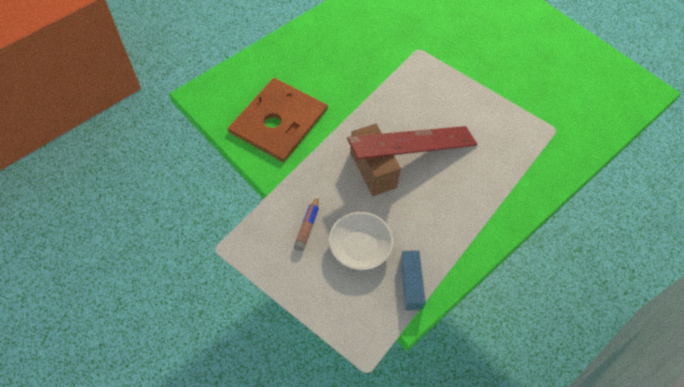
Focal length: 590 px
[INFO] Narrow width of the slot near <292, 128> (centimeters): 1.5
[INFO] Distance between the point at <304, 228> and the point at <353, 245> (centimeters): 8.5
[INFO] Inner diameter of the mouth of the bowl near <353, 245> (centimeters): 9.7
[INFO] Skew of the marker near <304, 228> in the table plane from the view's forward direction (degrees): 14
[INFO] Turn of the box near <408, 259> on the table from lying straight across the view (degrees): 87
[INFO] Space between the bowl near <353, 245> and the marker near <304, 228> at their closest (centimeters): 3.7
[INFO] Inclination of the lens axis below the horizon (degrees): 60
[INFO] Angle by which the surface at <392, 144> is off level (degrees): 20
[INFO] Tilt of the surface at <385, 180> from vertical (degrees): 0
